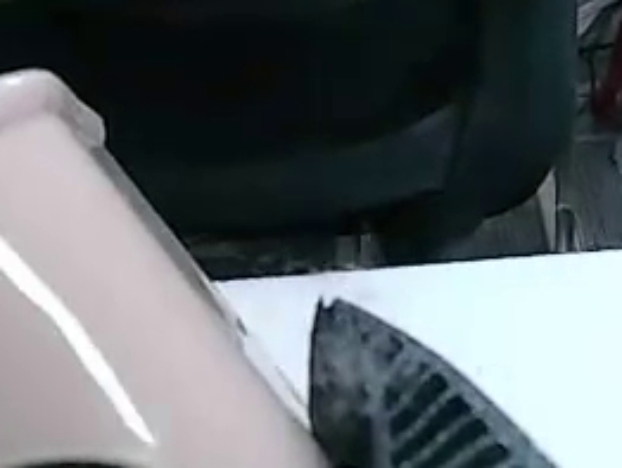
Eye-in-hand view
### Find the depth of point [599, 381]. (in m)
0.307 metres.

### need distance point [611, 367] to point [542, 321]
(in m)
0.024 metres.

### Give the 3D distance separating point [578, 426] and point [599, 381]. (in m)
0.016 metres.

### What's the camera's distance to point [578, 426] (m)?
0.299 metres.

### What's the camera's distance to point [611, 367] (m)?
0.309 metres.

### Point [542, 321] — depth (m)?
0.322 metres.

